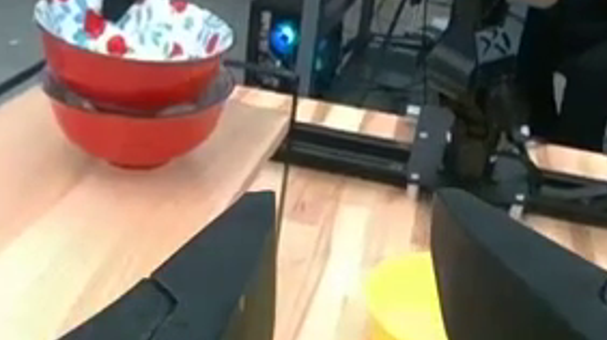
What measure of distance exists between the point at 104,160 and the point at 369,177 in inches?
15.77

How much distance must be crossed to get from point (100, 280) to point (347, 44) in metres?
2.739

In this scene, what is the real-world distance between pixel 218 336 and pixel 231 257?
0.018m

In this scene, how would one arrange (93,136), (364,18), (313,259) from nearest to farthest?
(93,136) → (313,259) → (364,18)

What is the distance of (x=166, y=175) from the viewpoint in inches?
17.33

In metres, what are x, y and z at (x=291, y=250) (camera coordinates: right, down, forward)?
(-0.011, 0.072, 0.645)

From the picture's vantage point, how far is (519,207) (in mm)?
729

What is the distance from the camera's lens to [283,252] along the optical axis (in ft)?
2.100

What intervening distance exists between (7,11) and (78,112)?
150.80 inches

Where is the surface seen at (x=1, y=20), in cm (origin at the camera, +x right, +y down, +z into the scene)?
(-163.9, -81.1, 368.8)

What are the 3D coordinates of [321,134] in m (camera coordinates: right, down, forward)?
(0.021, -0.043, 0.824)

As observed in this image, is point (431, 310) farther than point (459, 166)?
No

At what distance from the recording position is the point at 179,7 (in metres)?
0.472

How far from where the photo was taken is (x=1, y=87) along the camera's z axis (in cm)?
295.6

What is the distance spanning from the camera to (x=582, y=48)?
2227 millimetres

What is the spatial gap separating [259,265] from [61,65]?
358 millimetres

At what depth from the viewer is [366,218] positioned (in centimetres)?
70.6

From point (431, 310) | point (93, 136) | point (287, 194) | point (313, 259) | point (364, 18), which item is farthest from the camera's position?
point (364, 18)

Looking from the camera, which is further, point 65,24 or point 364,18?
point 364,18

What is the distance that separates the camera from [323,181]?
760 mm

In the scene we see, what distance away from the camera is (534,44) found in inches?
89.89

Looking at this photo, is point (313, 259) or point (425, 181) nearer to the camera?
point (313, 259)

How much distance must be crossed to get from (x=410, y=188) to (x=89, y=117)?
17.00 inches
